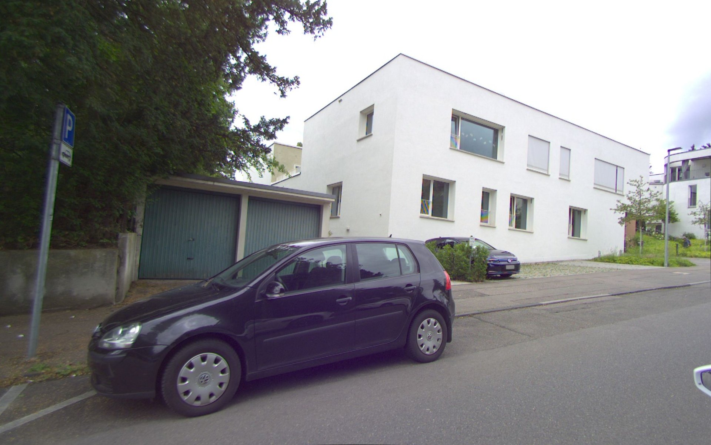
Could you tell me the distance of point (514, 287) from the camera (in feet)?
33.1

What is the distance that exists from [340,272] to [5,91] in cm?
398

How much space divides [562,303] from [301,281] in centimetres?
635

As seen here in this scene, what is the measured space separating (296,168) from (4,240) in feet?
73.6

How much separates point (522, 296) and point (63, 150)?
30.0 ft

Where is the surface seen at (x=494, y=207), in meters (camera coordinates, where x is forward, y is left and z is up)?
(19.31, -7.22, 0.92)

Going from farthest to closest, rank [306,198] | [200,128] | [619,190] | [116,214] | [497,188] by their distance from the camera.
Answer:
[619,190]
[497,188]
[306,198]
[200,128]
[116,214]

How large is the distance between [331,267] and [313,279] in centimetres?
99

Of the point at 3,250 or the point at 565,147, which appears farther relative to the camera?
the point at 565,147

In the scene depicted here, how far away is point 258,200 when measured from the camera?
1079 cm

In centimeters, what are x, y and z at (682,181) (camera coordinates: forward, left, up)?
(4416, -3932, 511)

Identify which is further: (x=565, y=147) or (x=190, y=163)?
(x=565, y=147)

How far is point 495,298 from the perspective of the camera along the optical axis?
8419mm

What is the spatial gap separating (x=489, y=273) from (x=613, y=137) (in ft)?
62.3

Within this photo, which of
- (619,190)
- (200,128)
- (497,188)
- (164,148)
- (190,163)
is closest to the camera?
(200,128)

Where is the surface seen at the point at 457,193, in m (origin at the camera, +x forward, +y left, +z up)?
(17.96, -4.90, 1.48)

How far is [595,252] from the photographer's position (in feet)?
71.9

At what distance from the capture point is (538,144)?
21.4m

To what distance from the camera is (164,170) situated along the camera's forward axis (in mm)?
9024

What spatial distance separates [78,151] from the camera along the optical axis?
252 inches

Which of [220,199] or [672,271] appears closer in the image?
[220,199]

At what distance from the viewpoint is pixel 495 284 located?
1056 cm

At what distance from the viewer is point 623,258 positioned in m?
20.4
